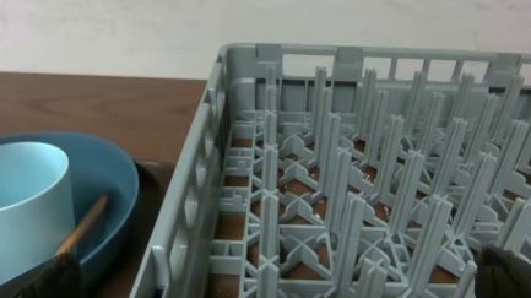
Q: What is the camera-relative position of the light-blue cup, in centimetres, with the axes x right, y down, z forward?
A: (-14.3, 3.7, 23.2)
